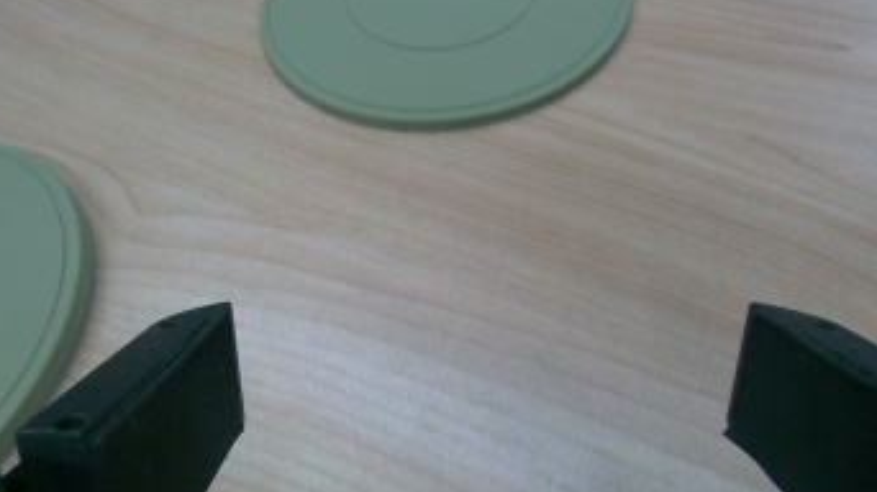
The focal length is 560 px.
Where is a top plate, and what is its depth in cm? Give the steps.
Position in the image: (406, 52)
Opposite edges: (267, 55), (606, 55)
Size in the image = 606 - 267 = 339 px
Actual size ≈ 13.6 cm
Distance = focal length * actual size / size in the image = 560 * 13.6 / 339 = 22.5 cm
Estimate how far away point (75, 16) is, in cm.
26.3
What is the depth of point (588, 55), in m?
0.215
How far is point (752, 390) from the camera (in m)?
0.089
